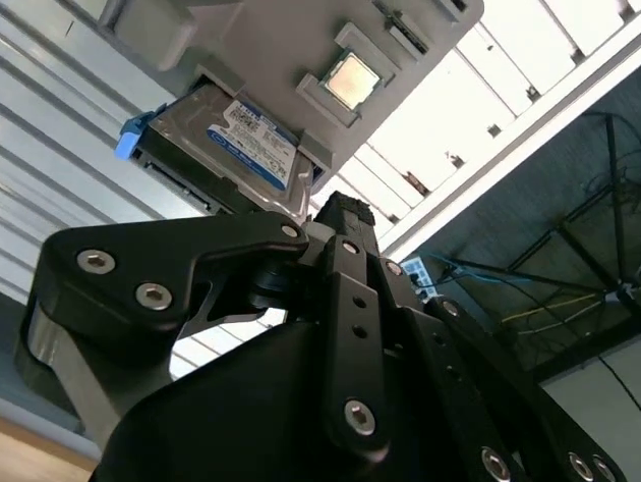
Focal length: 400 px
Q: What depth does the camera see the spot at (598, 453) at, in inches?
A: About 3 in.
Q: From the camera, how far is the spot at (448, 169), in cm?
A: About 37 cm.
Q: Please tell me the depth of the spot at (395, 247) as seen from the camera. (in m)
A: About 0.42 m.
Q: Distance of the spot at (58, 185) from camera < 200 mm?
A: No.
